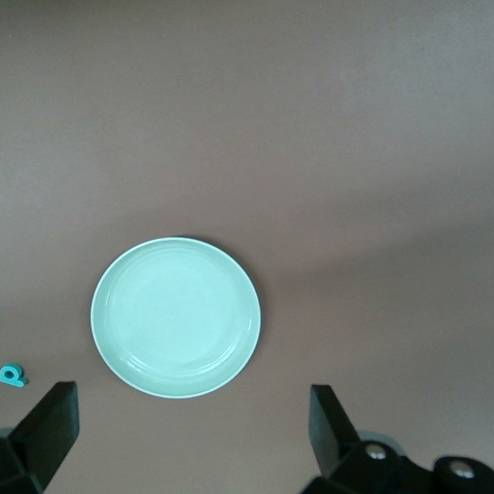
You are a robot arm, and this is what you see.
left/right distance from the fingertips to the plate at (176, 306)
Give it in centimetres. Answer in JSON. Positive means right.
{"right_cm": -4.4}
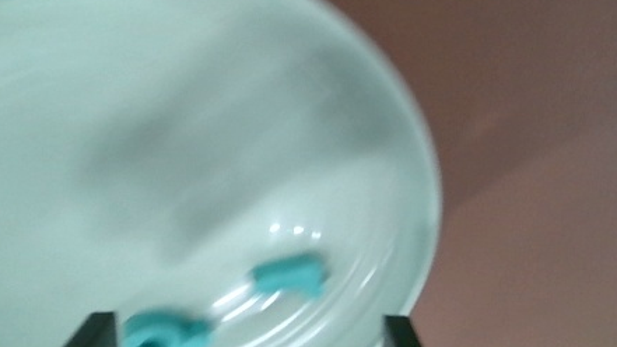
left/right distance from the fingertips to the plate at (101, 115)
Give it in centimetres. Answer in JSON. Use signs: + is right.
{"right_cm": -4.3}
